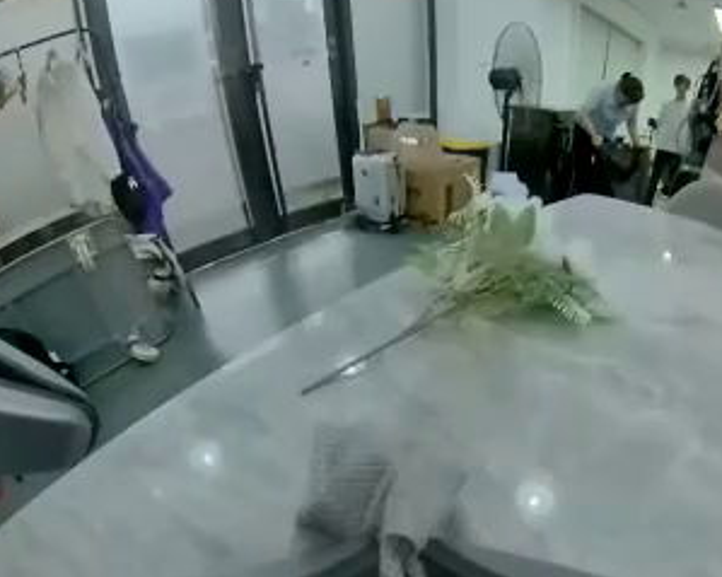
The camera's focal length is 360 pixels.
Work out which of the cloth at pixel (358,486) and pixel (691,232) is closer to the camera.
cloth at pixel (358,486)
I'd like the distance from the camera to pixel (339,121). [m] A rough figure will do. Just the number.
2.6
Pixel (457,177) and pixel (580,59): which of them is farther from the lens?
pixel (580,59)
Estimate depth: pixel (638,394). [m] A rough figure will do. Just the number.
0.2
